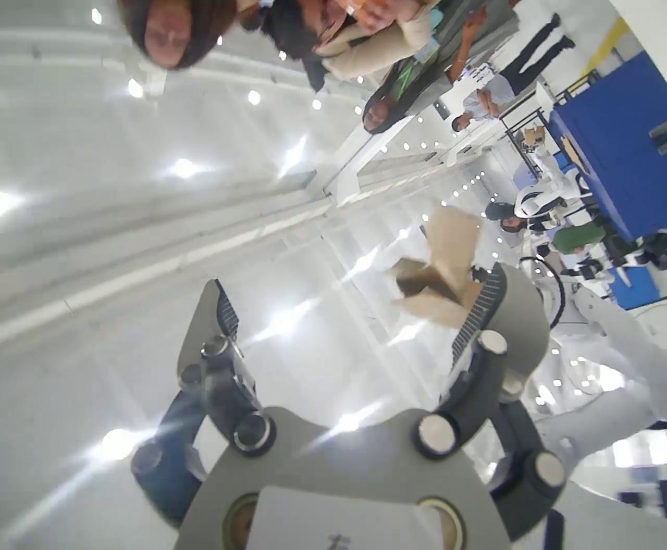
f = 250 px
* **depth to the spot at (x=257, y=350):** 3.46 meters
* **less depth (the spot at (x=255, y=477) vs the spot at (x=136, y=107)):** The spot at (x=255, y=477)
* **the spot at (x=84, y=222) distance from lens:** 2.80 meters
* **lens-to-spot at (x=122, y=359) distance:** 2.46 meters
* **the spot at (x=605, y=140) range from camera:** 0.92 meters
